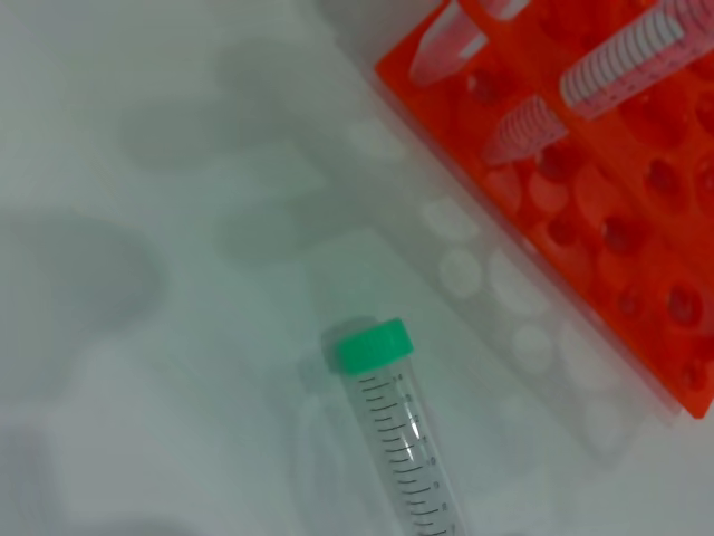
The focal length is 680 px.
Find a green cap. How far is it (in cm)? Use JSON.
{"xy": [373, 348], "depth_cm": 18.9}
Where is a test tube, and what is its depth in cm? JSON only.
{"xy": [671, 36], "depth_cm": 16.0}
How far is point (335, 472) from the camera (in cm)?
19.4
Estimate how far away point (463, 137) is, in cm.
22.8
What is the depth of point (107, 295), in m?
0.181
